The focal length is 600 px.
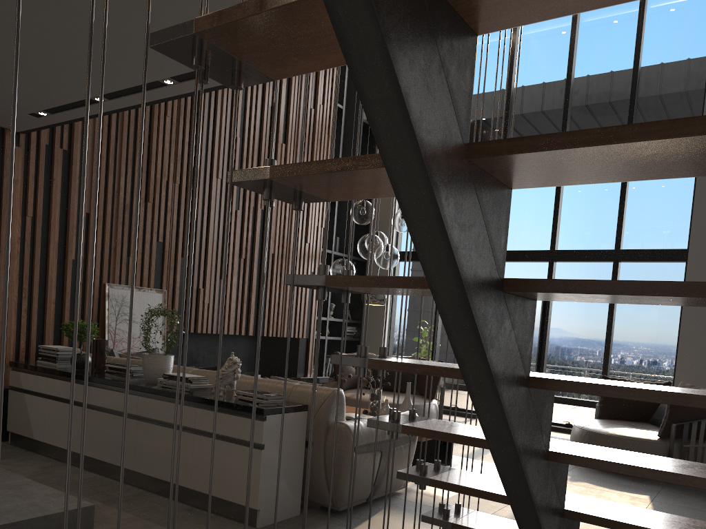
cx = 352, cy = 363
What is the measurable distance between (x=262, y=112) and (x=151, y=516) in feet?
18.6

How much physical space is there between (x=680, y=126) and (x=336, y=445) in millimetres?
2948

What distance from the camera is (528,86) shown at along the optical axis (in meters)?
8.79

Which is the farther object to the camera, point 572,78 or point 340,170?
point 572,78

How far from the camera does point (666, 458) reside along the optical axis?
177cm

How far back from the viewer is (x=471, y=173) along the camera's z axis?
44.6 inches

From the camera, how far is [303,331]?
858cm

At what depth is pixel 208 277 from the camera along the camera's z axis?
703cm

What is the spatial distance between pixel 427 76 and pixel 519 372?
0.75 m

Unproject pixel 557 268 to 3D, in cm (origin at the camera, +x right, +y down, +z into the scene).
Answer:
(290, -134, 856)

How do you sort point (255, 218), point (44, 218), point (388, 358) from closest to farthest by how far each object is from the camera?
point (388, 358) → point (44, 218) → point (255, 218)

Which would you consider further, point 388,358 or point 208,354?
point 208,354

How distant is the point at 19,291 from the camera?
531 centimetres

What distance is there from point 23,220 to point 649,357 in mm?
7347

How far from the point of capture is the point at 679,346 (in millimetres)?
7467

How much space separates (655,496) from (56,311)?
552 centimetres

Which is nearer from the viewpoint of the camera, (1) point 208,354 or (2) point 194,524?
(2) point 194,524

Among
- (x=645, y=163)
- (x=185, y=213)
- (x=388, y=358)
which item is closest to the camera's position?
(x=645, y=163)

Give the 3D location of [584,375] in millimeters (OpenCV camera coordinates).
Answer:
(3204, 181, 8358)

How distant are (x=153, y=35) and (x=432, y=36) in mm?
629

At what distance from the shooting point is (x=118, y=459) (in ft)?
13.8

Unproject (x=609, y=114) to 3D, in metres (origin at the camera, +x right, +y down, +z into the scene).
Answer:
(3.48, -3.36, 8.17)

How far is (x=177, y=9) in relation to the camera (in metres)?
2.88
